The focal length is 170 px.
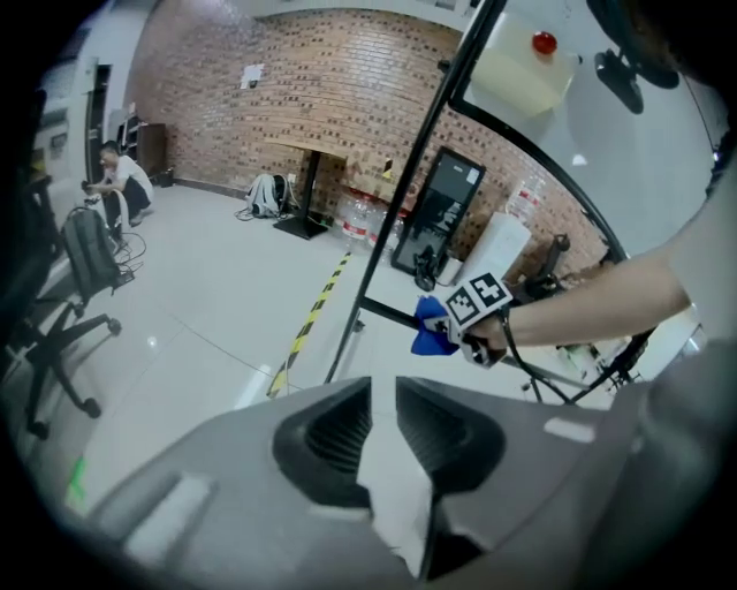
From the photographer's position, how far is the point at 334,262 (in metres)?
1.219

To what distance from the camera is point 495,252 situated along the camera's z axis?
50.64 inches

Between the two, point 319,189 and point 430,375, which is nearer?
point 430,375

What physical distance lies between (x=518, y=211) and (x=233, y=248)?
217.2cm

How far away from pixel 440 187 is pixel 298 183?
1.378m

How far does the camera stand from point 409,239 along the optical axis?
4.296 ft

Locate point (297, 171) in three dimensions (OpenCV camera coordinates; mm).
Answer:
(-774, -1253, 1462)

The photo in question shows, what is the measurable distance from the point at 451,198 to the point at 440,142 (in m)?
0.633

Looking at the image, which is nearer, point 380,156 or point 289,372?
point 289,372

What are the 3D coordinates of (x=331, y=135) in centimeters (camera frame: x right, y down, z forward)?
(-39.8, -146.7, 124.6)

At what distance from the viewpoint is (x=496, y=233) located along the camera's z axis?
47.78 inches

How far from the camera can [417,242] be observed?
1.312 metres

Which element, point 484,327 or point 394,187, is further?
point 394,187

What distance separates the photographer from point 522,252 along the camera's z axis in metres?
1.558

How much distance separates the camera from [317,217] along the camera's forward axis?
1698 mm

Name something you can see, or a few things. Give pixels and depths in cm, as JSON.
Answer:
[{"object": "cloth", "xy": [428, 335], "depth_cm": 37.6}]

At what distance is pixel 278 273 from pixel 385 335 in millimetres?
688

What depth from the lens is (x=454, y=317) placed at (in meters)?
0.277
